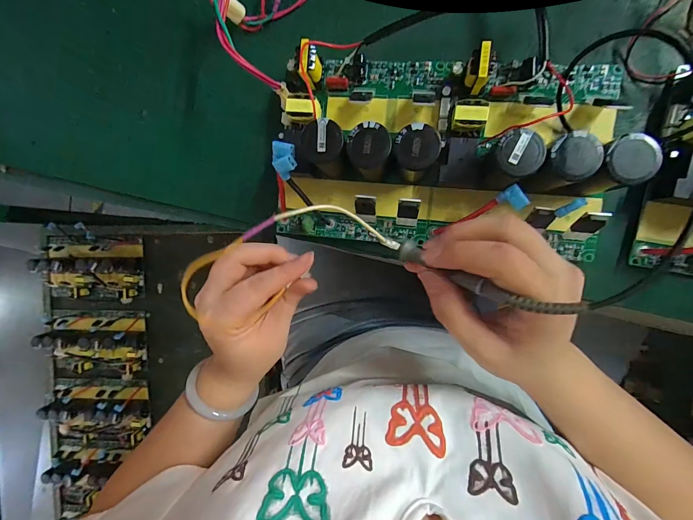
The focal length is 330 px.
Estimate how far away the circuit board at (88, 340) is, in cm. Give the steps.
Opposite edges: (30, 344), (146, 344)
True size ~ 26.5 cm
Apparent size = 146 - 30 = 116 px
Distance from the camera = focal length * true size / apparent size = 330 * 26.5 / 116 = 75.4 cm
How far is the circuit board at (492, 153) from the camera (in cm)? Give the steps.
Opposite edges: (287, 127), (658, 170)
True size ~ 25.8 cm
Apparent size = sqrt((658 - 287)**2 + (170 - 127)**2) = 373 px
Distance from the camera = focal length * true size / apparent size = 330 * 25.8 / 373 = 22.8 cm
